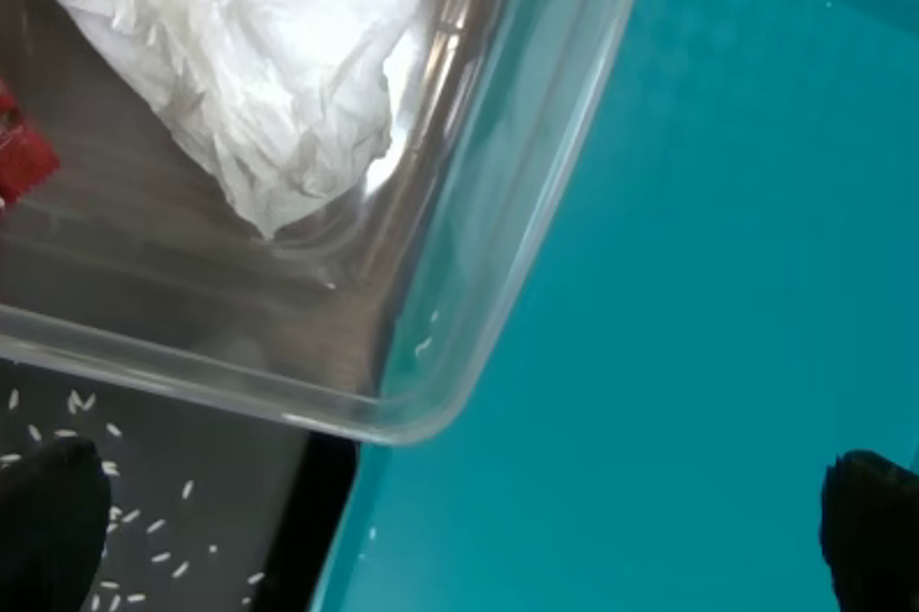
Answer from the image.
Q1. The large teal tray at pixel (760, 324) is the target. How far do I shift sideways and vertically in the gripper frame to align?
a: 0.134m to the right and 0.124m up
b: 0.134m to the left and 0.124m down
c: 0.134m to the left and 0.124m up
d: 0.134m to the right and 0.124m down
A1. d

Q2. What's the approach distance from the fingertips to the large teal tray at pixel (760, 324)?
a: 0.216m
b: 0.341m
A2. a

